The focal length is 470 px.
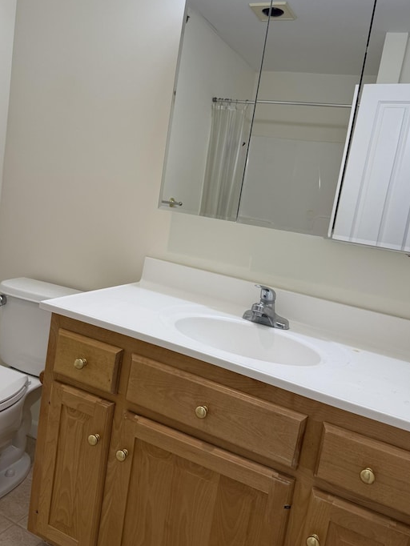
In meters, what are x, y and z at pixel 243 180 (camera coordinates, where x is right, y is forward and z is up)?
(0.13, 1.54, 0.31)

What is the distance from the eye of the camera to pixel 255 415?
1.07 meters

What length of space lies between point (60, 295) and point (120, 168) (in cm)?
55

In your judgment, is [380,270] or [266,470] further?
[380,270]

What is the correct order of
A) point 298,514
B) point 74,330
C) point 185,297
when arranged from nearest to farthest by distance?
point 298,514, point 74,330, point 185,297

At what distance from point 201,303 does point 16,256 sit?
0.99 m

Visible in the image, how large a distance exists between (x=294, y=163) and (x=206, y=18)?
597 mm

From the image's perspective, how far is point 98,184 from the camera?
1854 millimetres

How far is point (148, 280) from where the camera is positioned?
5.76ft

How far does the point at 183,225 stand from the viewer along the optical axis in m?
1.73

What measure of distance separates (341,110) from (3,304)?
1.44 metres

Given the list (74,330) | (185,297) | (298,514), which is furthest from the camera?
(185,297)

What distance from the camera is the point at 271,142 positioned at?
148 centimetres

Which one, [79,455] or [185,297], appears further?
[185,297]

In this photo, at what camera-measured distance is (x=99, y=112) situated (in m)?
1.82

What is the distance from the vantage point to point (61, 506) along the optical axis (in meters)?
1.36

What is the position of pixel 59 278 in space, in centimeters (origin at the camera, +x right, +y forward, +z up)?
(-62, 198, -2)

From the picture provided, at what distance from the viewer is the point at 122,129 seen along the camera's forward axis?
1787 mm

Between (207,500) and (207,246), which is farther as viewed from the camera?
(207,246)

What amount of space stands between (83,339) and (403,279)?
3.14 feet

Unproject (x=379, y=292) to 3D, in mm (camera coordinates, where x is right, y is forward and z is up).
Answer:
(539, 1458, -60)

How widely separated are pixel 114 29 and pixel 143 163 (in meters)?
0.54

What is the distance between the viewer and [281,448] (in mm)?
1053
